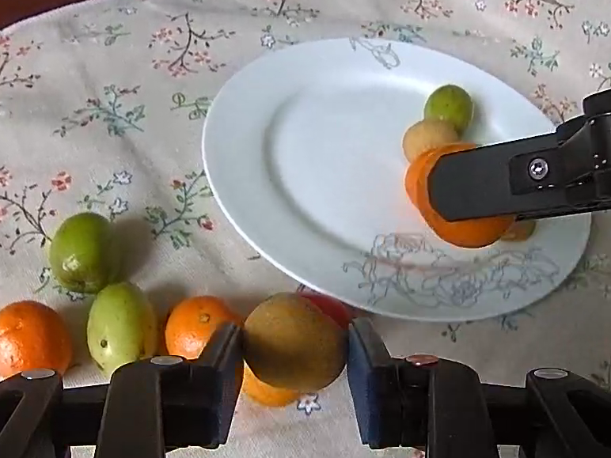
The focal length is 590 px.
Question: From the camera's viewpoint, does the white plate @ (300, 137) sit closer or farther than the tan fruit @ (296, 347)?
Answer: farther

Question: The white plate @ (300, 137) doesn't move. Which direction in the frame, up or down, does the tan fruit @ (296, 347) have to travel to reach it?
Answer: up

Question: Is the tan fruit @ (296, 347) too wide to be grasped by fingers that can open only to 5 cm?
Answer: No

